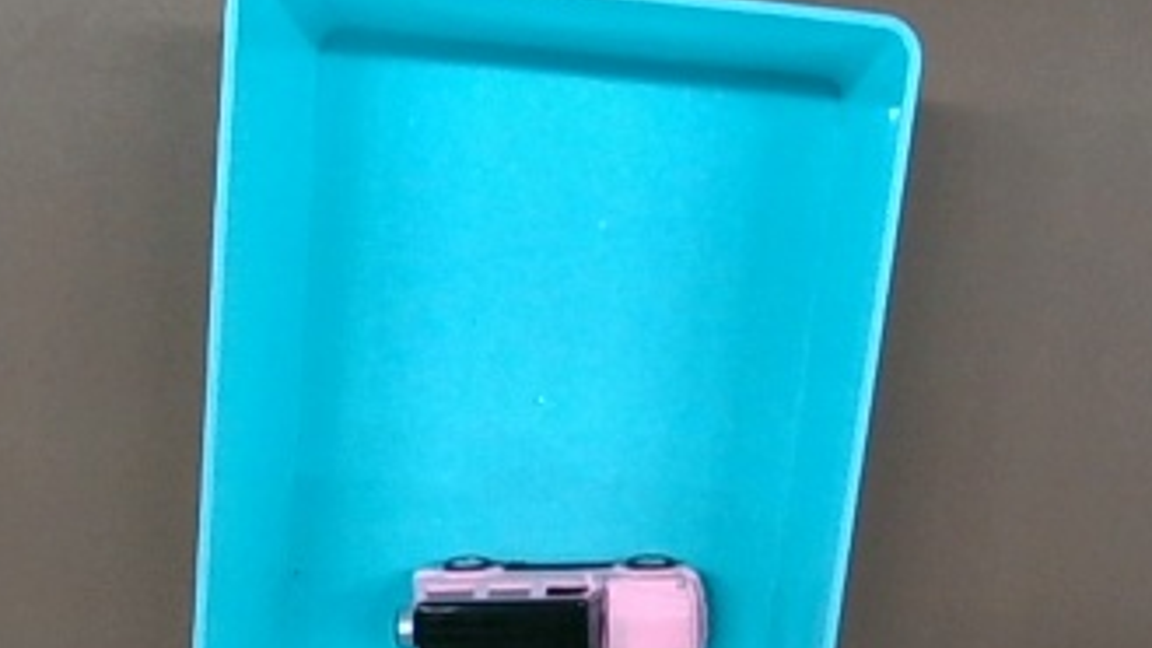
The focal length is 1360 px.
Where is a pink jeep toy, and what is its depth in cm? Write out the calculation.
Location: (495, 628)
Opposite edges: (397, 628), (705, 623)
Span in the image = √((705 − 397)² + (628 − 623)²) = 308 px
Real span ≈ 13.0 cm
Depth = focal length × real span ÷ span in the image = 1360 × 13.0 ÷ 308 = 57.4 cm
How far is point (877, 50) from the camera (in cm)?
49.1
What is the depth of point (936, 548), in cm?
59.6
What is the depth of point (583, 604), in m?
0.557
